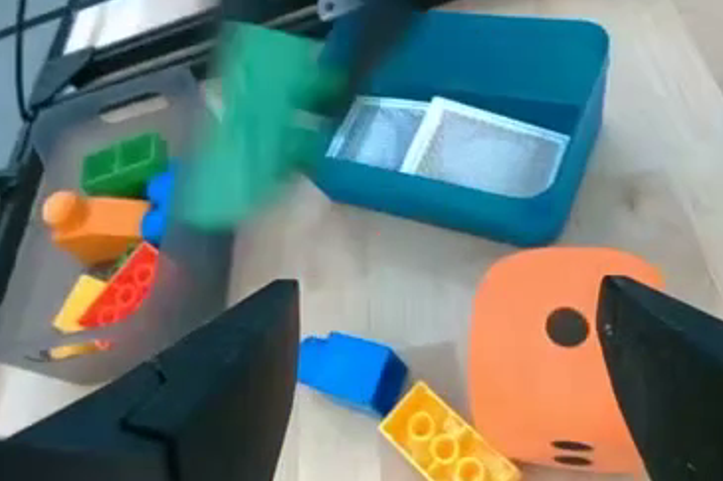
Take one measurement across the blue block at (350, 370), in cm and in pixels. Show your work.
True span ≈ 3.4 cm
Edge pixels: (340, 404), (360, 339)
Apparent span = sqrt((360 - 340)^2 + (404 - 339)^2) = 68 px
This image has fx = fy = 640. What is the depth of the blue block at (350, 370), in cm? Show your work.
Distance from the camera = focal length * true span / apparent span = 640 * 3.4 / 68 = 32.0 cm
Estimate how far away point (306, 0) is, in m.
0.565
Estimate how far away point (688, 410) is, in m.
0.079
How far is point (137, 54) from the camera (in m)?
0.610
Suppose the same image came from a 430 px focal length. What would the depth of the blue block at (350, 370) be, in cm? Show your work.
Distance from the camera = focal length * true span / apparent span = 430 * 3.4 / 68 = 21.5 cm
